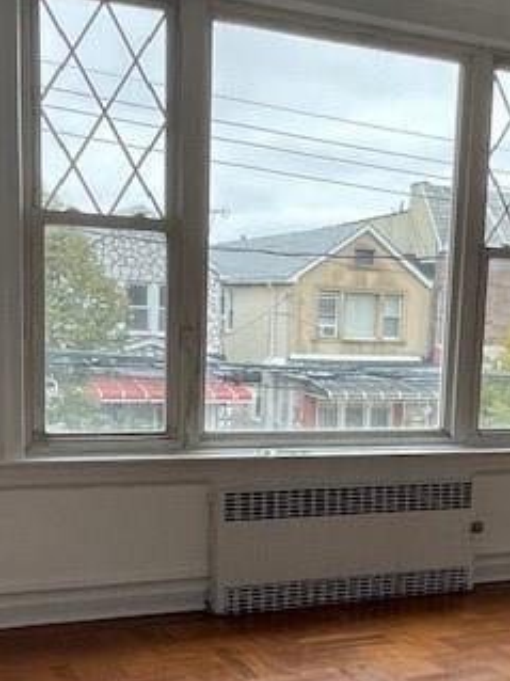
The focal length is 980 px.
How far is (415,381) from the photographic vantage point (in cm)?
461

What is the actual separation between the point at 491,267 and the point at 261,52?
145 cm

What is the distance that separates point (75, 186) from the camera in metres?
4.02

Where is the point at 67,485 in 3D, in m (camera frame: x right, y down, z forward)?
(-0.74, 0.58, 3.90)

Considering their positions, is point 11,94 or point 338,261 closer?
point 11,94

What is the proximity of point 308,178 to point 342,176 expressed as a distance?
167mm

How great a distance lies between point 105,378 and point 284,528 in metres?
0.97

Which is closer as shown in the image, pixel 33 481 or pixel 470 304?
pixel 33 481

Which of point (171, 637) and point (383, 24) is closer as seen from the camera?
point (171, 637)

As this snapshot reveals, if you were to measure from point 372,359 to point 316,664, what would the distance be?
1562 mm

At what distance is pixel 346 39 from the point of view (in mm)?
4461

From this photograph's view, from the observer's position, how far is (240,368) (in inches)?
169

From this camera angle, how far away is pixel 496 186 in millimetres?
4734

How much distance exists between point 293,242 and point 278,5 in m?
0.95

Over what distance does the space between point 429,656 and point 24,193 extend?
2340mm

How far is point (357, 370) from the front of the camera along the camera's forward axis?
4491 millimetres

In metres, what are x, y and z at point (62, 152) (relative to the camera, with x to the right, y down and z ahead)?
(-0.74, -0.71, 3.99)

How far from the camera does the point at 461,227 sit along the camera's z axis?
4.64m

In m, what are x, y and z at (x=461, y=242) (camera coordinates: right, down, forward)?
(0.97, -0.45, 4.65)

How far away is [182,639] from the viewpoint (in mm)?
3717

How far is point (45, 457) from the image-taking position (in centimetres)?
390
